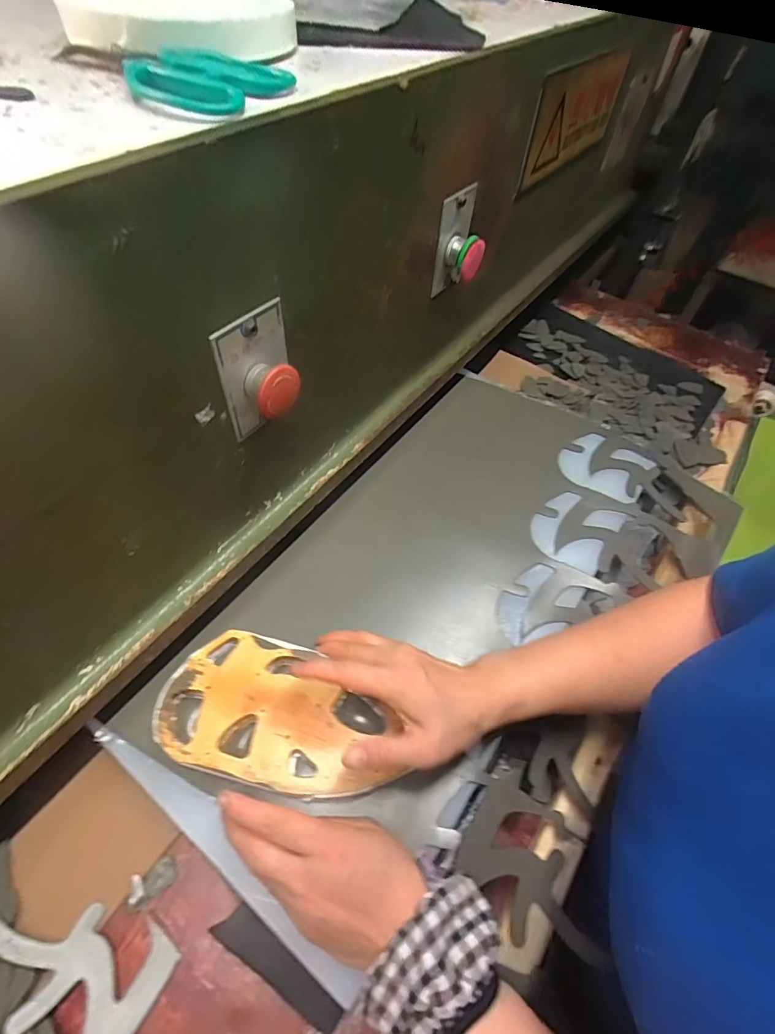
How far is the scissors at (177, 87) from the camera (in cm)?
27.0
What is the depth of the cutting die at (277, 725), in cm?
37.3
